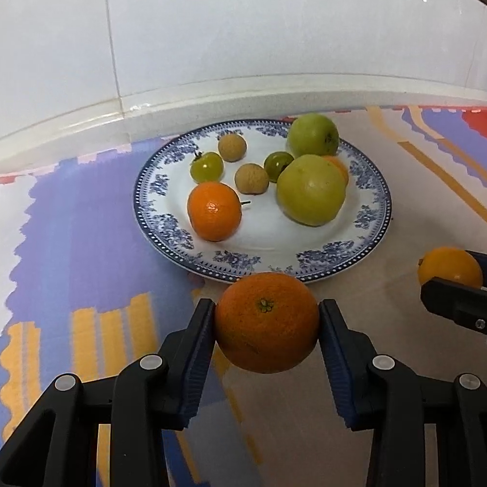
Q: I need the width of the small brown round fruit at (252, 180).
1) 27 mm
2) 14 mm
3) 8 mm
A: 1)
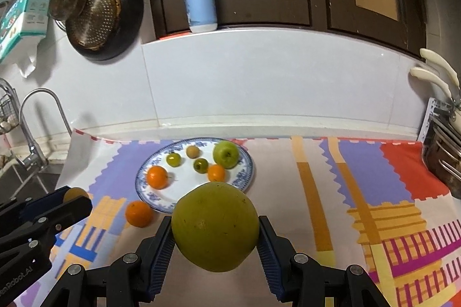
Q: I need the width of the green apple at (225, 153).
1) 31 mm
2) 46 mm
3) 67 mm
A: 2)
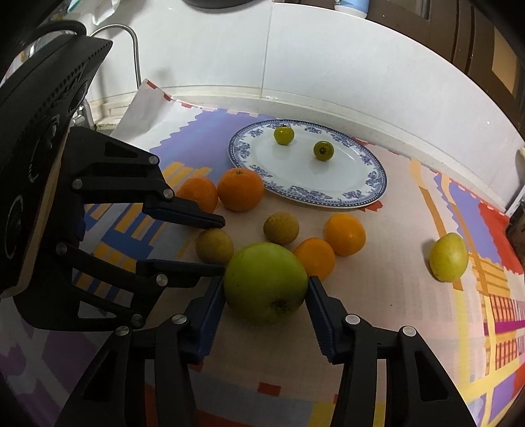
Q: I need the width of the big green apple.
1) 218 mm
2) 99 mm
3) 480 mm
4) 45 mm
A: 4)
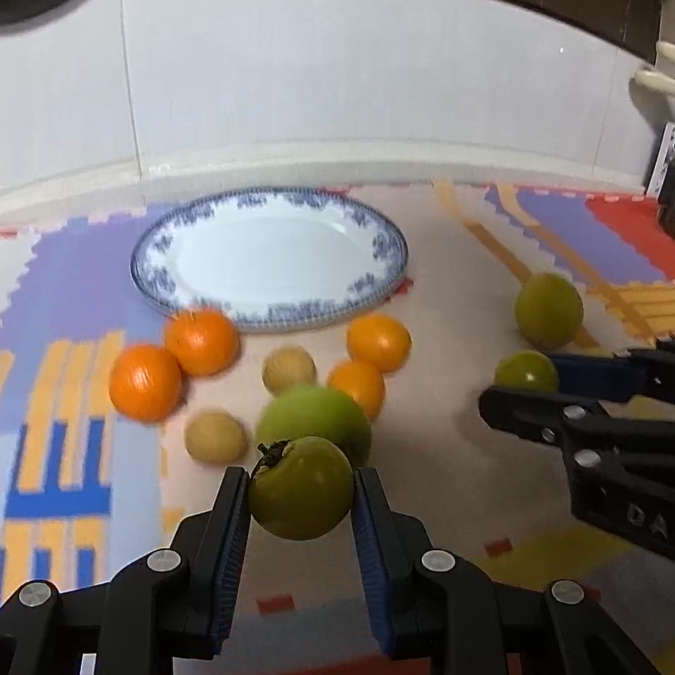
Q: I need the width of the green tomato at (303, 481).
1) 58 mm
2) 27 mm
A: 2)
